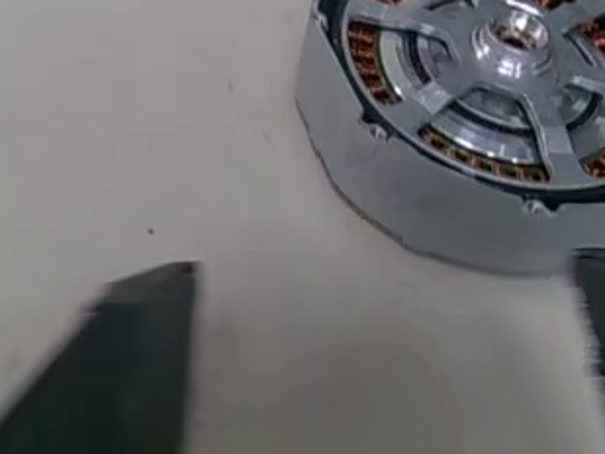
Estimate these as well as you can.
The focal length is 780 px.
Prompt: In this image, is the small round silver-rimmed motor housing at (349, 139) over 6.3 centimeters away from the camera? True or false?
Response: True

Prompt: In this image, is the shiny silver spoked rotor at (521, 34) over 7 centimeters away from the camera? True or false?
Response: True

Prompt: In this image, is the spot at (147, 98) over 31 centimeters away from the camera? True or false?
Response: False

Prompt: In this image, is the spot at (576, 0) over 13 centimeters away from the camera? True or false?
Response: True

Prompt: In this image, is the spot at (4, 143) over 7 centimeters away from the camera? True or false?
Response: True

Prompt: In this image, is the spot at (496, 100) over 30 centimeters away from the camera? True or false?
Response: False

